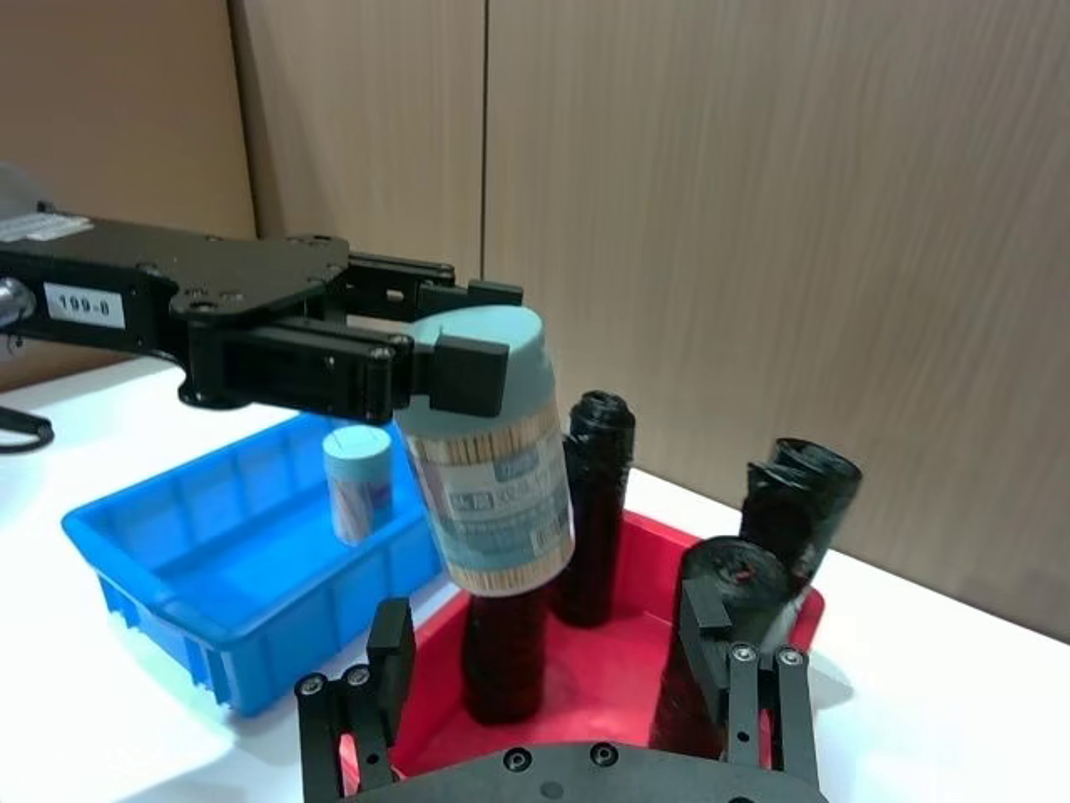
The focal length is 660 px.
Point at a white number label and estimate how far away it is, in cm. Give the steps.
Pixel: (81, 305)
Endpoints: (47, 300), (123, 312)
Size in pixels = √((123 - 47)² + (312 - 300)²) = 77 px
Real size ≈ 2.0 cm
Depth = focal length × real size / size in pixels = 660 × 2.0 / 77 = 17.1 cm
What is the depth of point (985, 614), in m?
0.485
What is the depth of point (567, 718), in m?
0.383
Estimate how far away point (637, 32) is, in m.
0.514
